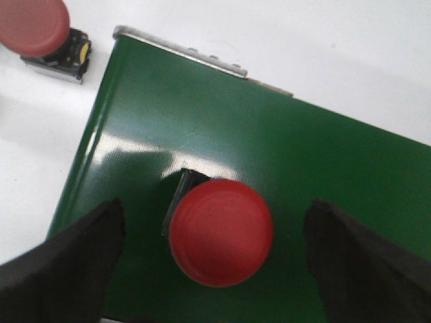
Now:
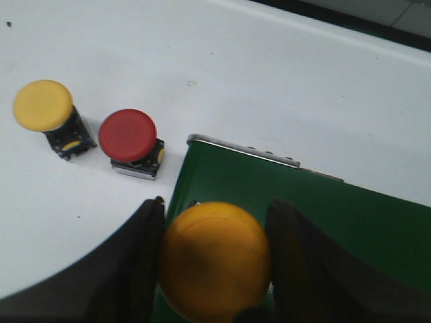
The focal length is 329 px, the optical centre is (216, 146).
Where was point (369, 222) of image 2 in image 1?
[315, 142]
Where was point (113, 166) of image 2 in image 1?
[26, 63]
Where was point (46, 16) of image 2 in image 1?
out of view
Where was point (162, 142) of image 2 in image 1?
[85, 35]
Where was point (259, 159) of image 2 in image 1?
[199, 64]
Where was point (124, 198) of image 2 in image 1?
[45, 103]
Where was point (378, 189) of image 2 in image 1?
[332, 107]
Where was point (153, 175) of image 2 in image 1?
[79, 77]
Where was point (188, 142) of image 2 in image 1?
[114, 36]
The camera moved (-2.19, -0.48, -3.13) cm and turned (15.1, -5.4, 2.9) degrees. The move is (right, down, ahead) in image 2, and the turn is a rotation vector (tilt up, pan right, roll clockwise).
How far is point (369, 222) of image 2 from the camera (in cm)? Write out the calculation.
Same point in image 1: (315, 142)
Lens distortion: small
With the camera's turn undone = (315, 142) rotated by (-15.1, 5.4, -2.9) degrees = (356, 226)
Parallax in x = 356 - 369 = -13 px
Pixels from centre = 356 - 216 = 140 px
Depth = (focal length × move right - pixels from centre × move ahead) / parallax = (329 × (-2.19) - 140 × (-3.13)) / (-13) = (-720.51 - (-438.2)) / (-13) = -282.31 / (-13) = 21.7 cm
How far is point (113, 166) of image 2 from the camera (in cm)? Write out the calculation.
Same point in image 1: (26, 63)
Lens distortion: small
With the camera's turn undone = (26, 63) rotated by (-15.1, 5.4, -2.9) degrees = (68, 161)
Parallax in x = 68 - 113 = -45 px
Pixels from centre = 68 - 216 = -148 px
Depth = (focal length × move right - pixels from centre × move ahead) / parallax = (329 × (-2.19) - (-148) × (-3.13)) / (-45) = (-720.51 - 463.24) / (-45) = -1183.75 / (-45) = 26.3 cm
